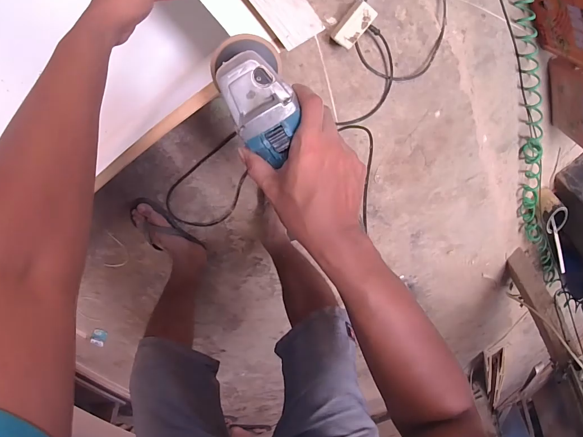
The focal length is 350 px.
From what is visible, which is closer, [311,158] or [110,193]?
[311,158]

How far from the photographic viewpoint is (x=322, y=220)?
0.987 ft

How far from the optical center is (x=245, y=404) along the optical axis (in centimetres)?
162.1

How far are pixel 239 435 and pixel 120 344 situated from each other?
1.018 meters

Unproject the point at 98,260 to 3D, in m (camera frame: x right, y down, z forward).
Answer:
(-0.580, 0.131, 0.925)

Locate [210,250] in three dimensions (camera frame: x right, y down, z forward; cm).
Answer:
(-22.6, 9.0, 95.1)

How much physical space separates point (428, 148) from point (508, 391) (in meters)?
2.402

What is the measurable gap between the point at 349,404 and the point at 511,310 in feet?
4.344

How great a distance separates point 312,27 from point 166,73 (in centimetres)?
40.8

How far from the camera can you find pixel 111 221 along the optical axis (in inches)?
33.98

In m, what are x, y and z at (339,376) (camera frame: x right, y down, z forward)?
(0.082, 0.238, 0.488)

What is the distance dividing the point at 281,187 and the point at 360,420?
0.382m

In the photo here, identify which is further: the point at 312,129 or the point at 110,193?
the point at 110,193

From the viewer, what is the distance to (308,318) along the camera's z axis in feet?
1.956

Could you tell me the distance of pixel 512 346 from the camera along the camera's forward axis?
5.294 ft

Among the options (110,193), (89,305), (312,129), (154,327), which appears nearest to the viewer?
(312,129)

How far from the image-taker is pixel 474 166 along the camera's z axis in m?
0.856

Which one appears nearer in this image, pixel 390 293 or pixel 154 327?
pixel 390 293

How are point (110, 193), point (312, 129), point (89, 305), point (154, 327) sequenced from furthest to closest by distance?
point (89, 305), point (110, 193), point (154, 327), point (312, 129)

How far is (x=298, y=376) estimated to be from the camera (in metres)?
0.541

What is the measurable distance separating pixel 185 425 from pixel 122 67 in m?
0.685

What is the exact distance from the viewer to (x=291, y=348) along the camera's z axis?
1.971ft

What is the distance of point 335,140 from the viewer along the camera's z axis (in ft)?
0.998
